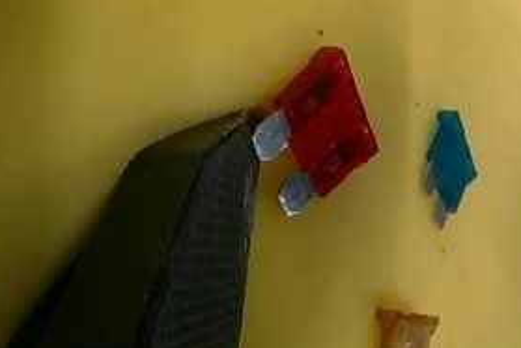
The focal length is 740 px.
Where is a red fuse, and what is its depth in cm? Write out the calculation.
Location: (325, 122)
Endpoints: (292, 83), (338, 183)
Span in the image = sqrt((338 - 292)^2 + (183 - 83)^2) = 110 px
Actual span: about 1.6 cm
Distance = focal length * actual span / span in the image = 740 * 1.6 / 110 = 10.8 cm
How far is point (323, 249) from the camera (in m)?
0.116
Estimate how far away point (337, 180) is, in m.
0.106
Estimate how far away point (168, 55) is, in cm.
8.6
